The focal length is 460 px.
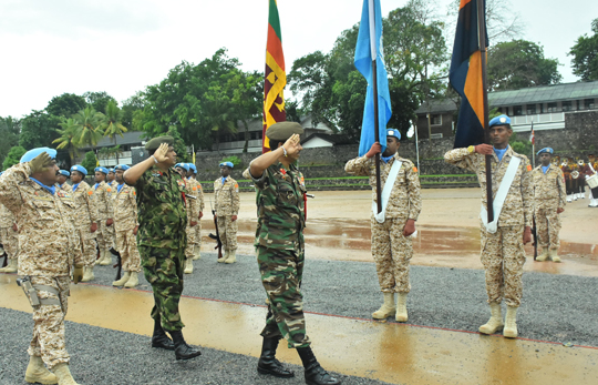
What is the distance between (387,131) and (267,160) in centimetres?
233

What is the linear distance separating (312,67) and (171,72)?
1493cm

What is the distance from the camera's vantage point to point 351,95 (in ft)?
118

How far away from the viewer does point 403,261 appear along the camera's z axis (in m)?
5.08

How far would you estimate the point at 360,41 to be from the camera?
5.58m

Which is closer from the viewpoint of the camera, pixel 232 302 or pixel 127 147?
pixel 232 302

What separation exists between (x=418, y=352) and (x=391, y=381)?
66 cm

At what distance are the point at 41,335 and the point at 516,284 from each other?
419 centimetres

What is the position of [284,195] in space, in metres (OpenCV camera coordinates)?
(-0.12, 0.03, 3.73)

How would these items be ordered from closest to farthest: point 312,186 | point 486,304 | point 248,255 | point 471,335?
1. point 471,335
2. point 486,304
3. point 248,255
4. point 312,186

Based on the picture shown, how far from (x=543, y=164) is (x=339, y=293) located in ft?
18.7

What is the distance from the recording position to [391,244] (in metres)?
5.16

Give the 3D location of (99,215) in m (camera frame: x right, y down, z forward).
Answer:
(-4.40, 0.51, 10.00)

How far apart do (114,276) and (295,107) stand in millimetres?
41483

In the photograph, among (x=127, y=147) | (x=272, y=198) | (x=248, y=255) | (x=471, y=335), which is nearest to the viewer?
(x=272, y=198)

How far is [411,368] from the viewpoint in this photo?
12.7 ft

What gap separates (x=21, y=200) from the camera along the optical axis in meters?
3.59

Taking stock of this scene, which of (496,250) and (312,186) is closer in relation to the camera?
(496,250)

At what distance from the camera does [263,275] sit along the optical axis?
3.74 metres

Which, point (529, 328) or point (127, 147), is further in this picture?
point (127, 147)

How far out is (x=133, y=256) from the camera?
7.58 meters

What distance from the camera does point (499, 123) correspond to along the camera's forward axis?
5.01 meters

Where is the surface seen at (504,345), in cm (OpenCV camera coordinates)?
(186, 138, 435)
